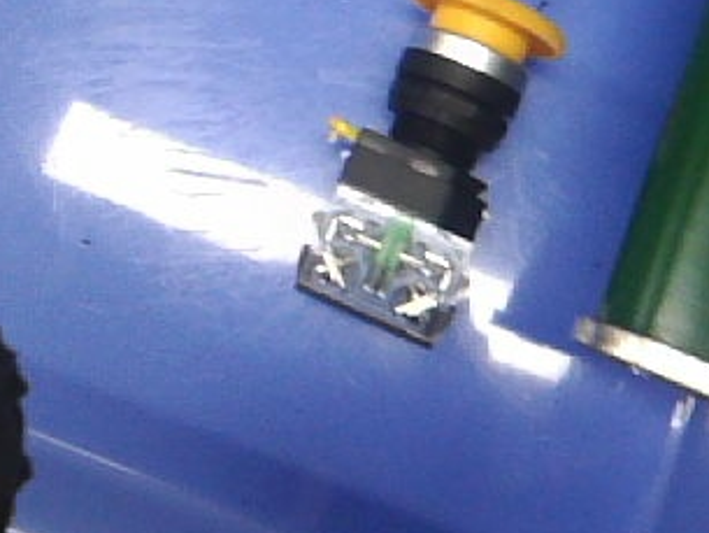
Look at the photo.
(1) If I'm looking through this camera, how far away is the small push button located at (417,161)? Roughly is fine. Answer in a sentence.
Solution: The distance between the lens and the small push button located at (417,161) is 25 cm.
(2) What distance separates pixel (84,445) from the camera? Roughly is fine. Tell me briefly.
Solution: The camera depth at pixel (84,445) is 27 cm.
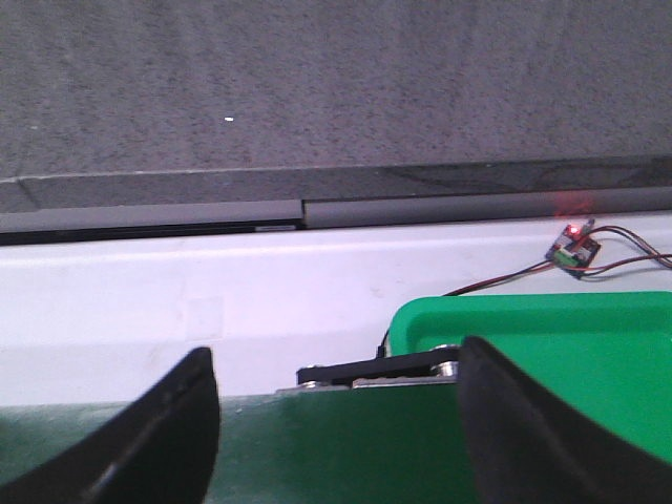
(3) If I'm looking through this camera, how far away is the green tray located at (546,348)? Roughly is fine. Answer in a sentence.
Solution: The distance between the lens and the green tray located at (546,348) is 42 cm.
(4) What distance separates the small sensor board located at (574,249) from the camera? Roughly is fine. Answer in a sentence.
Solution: The camera depth at the small sensor board located at (574,249) is 47 cm.
